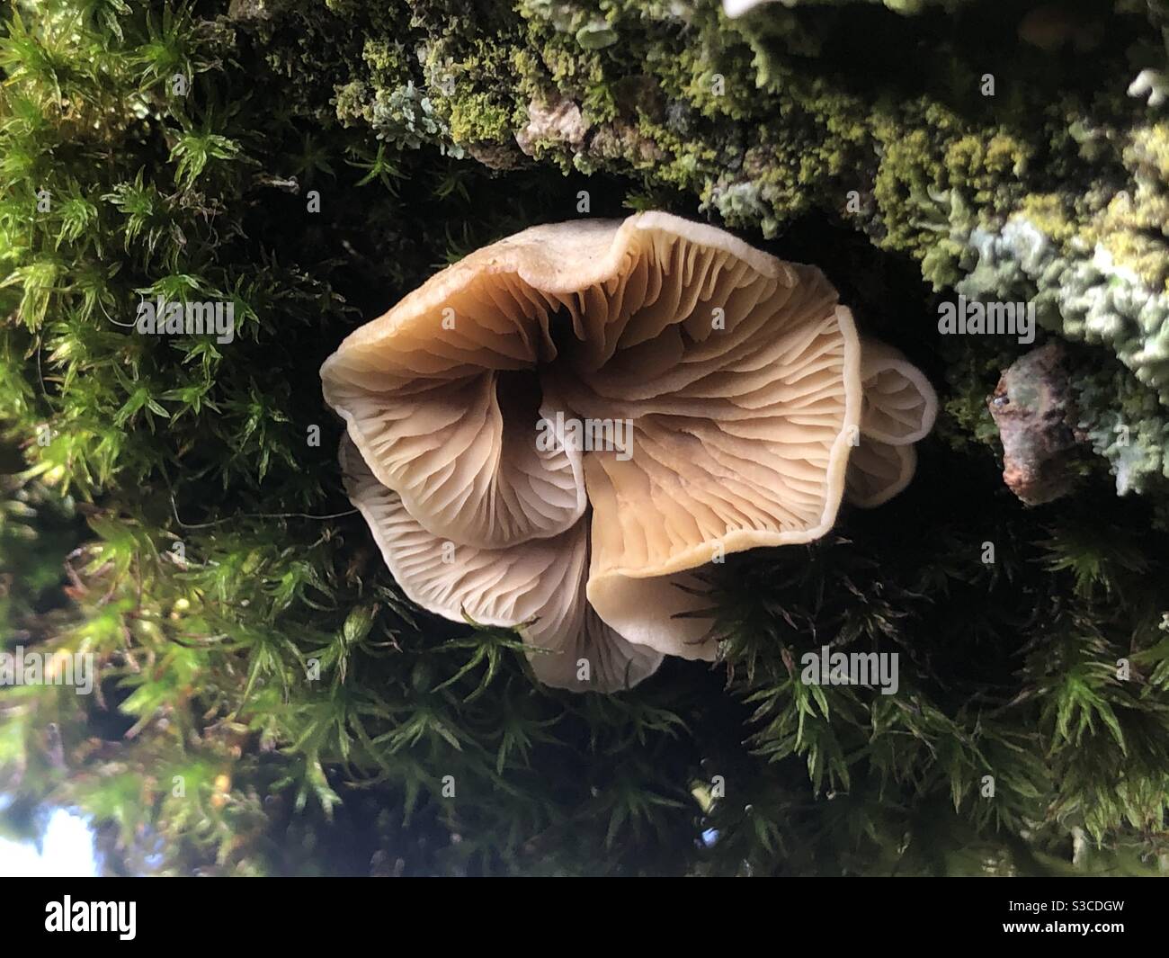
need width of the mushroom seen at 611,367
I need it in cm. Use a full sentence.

The mushroom seen at 611,367 measures 3.9 centimeters across.

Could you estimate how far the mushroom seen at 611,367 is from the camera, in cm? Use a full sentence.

In camera coordinates, the mushroom seen at 611,367 has a depth of 7.2 centimeters.

